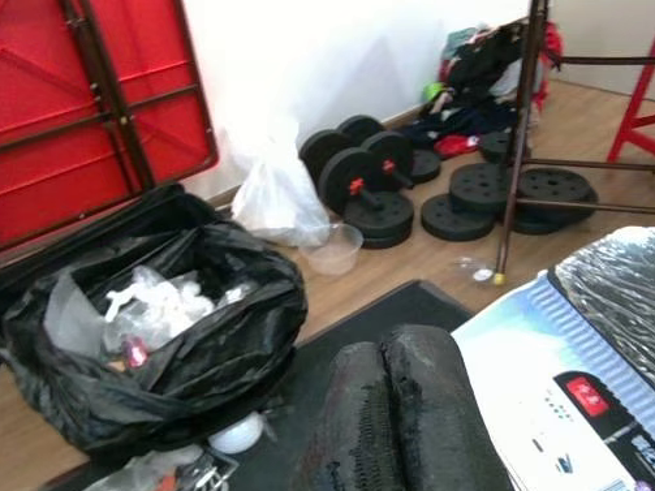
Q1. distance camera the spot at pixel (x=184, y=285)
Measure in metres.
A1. Roughly 1.038 metres.

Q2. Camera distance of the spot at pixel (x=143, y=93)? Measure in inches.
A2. Roughly 50.8 inches.

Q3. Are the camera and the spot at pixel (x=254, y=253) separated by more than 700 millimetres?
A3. Yes.

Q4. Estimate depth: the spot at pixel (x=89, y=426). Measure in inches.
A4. Roughly 31.0 inches.

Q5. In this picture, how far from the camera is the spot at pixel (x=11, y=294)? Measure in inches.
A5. Roughly 38.4 inches.

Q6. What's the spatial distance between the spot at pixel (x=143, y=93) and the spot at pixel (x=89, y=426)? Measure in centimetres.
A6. Roughly 80.8 centimetres.

